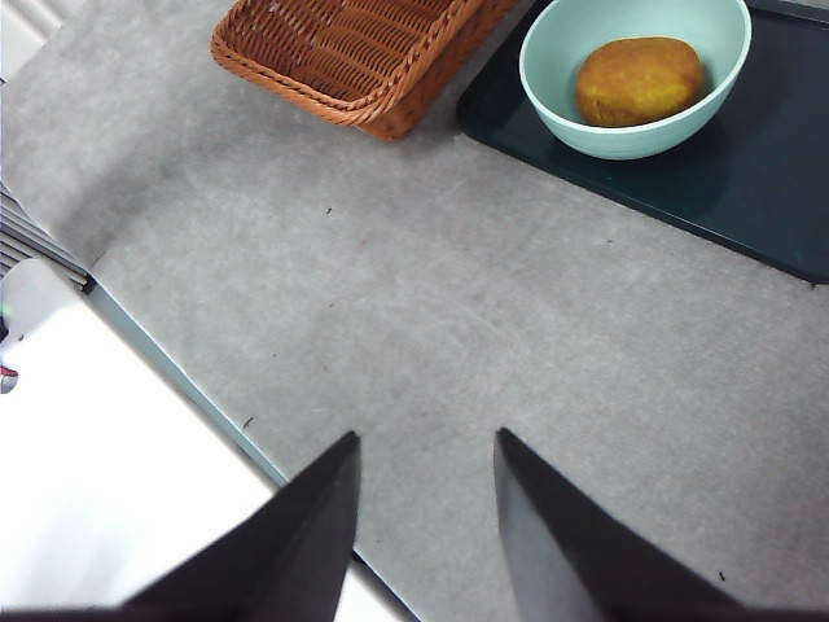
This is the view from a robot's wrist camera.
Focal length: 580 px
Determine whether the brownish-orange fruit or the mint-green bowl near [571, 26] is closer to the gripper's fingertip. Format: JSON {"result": "brownish-orange fruit"}
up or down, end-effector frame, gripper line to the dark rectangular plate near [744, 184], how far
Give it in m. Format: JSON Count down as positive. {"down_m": -0.018}
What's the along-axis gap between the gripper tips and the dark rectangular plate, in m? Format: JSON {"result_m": 0.226}
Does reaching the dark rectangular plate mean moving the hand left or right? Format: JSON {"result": "right"}
